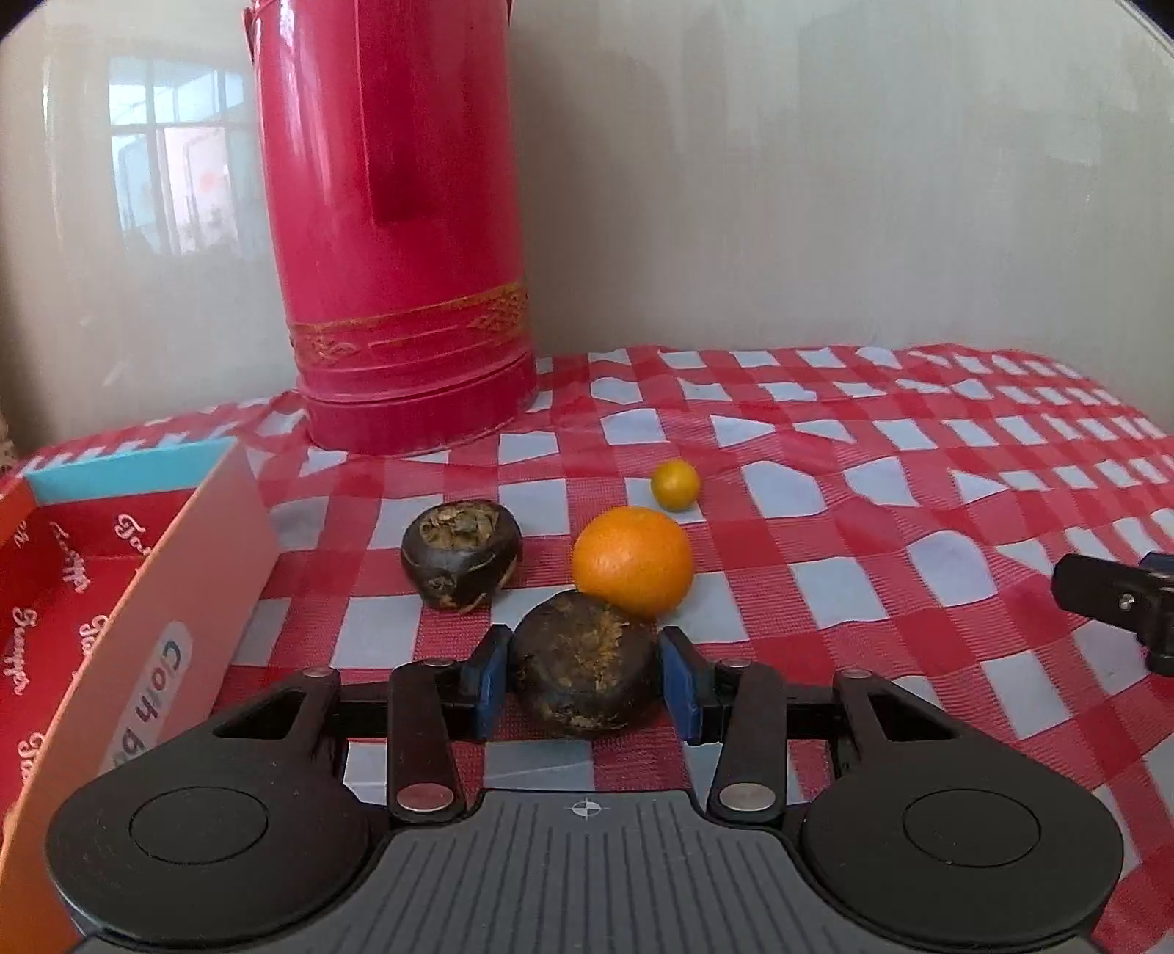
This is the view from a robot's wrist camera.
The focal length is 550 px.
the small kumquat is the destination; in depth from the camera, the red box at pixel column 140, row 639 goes farther
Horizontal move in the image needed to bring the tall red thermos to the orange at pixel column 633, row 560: right.
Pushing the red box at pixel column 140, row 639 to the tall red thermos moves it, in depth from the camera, farther
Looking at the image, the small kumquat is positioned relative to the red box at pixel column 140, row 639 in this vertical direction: up.
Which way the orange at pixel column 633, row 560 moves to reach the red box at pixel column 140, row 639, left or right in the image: left.
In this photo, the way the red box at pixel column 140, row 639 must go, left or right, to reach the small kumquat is right.
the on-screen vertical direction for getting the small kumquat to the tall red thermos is up
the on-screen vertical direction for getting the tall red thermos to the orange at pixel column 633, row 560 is down
